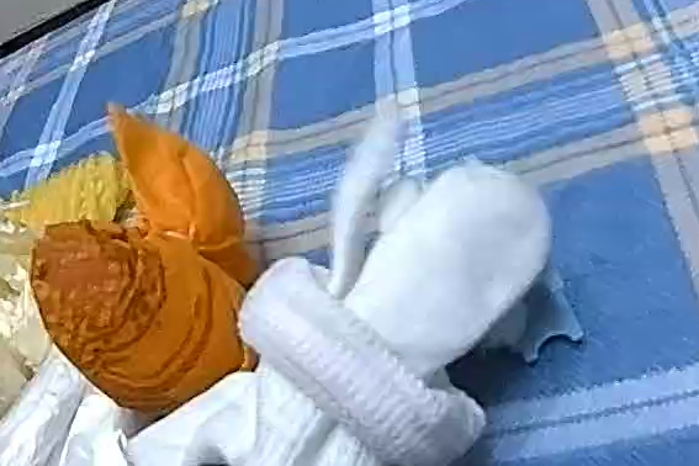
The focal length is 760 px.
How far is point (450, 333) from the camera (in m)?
0.11
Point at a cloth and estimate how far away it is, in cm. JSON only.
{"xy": [347, 395], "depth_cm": 10.7}
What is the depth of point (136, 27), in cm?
32.9
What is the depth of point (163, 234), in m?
0.15
